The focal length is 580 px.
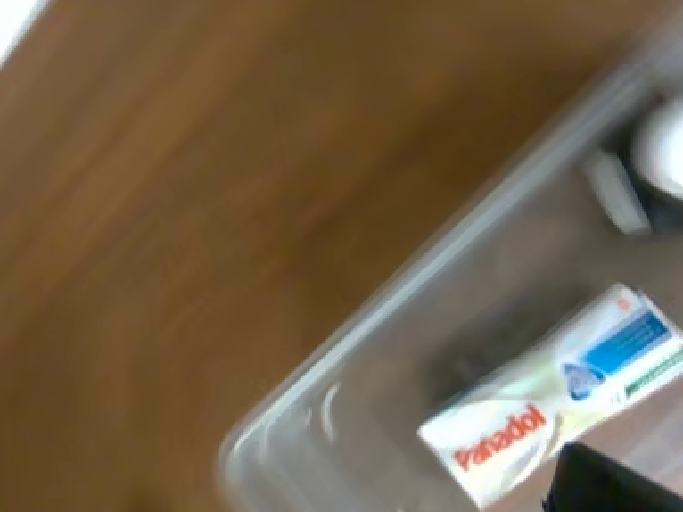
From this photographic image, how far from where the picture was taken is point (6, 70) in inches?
15.86

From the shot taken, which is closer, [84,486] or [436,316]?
[436,316]

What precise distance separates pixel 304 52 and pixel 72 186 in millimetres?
185

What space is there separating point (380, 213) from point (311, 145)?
59 mm

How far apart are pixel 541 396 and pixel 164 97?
0.286 m

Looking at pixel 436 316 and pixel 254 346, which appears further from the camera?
pixel 254 346

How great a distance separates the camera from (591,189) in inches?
12.48

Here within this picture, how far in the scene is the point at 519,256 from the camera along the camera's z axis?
324 mm

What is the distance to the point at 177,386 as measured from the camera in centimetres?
37.0

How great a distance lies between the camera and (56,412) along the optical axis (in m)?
0.392

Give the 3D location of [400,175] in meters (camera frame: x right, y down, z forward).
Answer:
(0.032, -0.046, 0.338)

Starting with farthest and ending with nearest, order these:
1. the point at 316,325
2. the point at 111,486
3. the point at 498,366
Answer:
the point at 111,486
the point at 316,325
the point at 498,366

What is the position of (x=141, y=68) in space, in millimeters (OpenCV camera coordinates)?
(-134, -125, 378)

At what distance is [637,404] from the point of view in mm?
312

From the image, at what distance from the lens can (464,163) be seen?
331 mm

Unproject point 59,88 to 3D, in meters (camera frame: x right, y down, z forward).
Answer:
(-0.200, -0.119, 0.392)

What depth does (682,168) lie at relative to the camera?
203 millimetres

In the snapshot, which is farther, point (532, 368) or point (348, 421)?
point (348, 421)

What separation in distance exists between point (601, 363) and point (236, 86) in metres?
0.256

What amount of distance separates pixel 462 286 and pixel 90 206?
25.3cm

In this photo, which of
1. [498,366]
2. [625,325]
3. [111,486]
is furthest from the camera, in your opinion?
[111,486]

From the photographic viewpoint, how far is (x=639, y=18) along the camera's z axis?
312mm

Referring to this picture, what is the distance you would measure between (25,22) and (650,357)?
442mm
